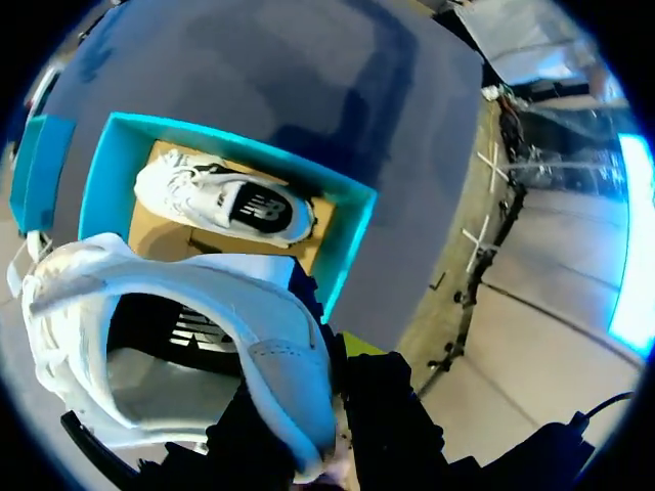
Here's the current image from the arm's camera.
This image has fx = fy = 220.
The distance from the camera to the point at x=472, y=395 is 1.039 meters.
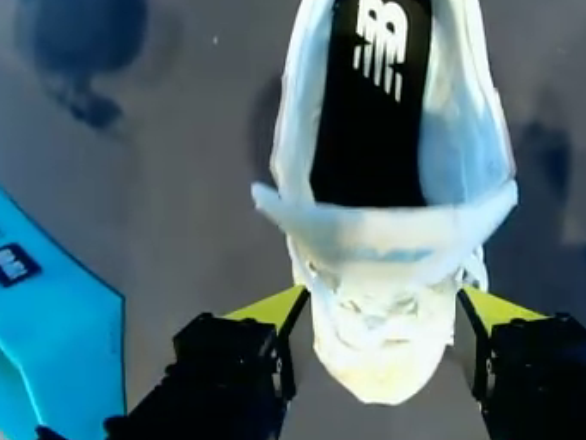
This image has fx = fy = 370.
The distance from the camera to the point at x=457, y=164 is 0.159 meters.
